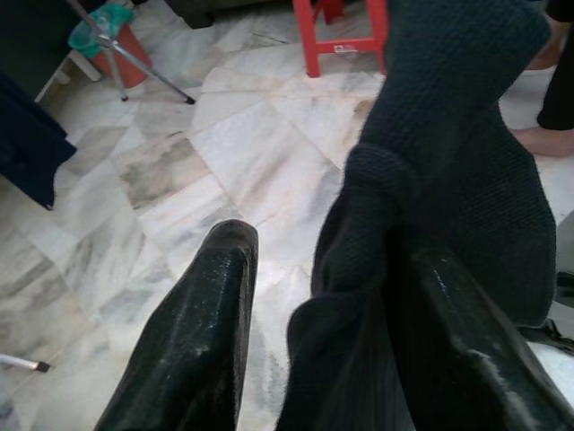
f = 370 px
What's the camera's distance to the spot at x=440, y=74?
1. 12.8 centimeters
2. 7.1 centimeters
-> 2
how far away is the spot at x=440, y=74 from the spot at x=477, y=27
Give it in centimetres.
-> 1.1 centimeters
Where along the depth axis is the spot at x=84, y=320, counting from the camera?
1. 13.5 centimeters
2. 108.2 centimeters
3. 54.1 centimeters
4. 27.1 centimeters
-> 2
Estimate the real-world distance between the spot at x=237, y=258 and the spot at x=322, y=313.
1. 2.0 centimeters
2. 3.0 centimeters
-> 1
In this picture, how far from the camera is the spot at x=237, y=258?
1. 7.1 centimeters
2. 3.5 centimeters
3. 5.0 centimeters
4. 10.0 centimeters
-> 1
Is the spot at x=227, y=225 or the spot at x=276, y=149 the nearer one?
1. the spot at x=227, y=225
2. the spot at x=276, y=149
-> 1
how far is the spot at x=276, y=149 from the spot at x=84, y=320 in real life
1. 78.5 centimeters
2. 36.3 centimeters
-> 1
